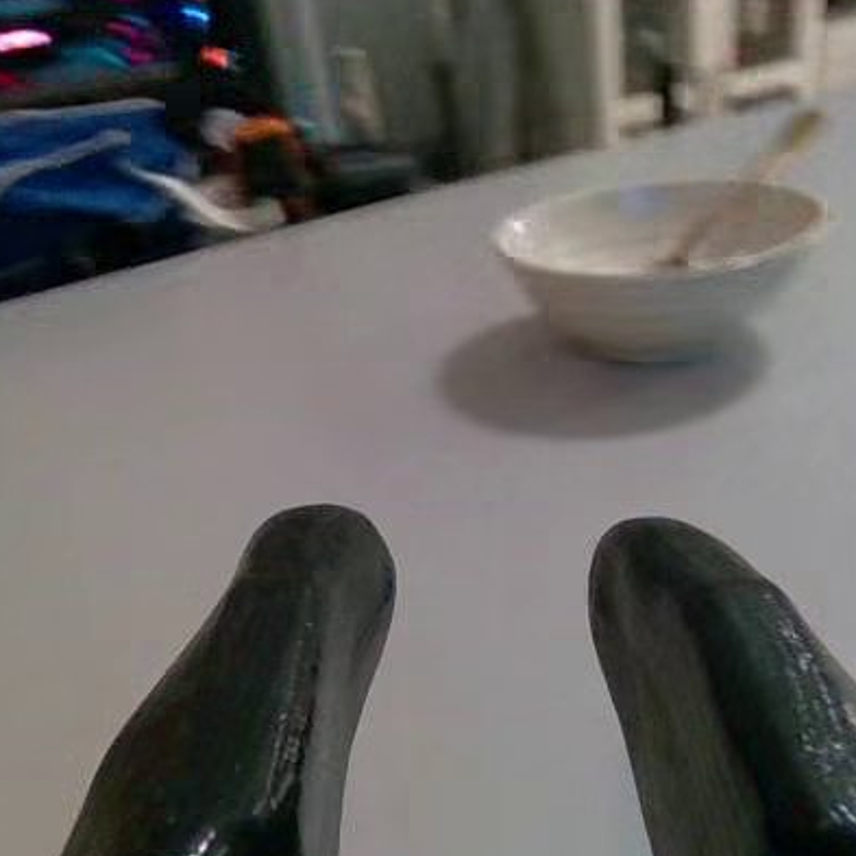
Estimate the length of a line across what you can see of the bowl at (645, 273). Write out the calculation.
Physical span: about 12.5 cm
Edge pixels: (520, 282), (800, 262)
Apparent span = sqrt((800 - 520)^2 + (282 - 262)^2) = 281 px
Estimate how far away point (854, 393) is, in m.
0.391
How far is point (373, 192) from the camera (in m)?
0.860
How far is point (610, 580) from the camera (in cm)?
10.0
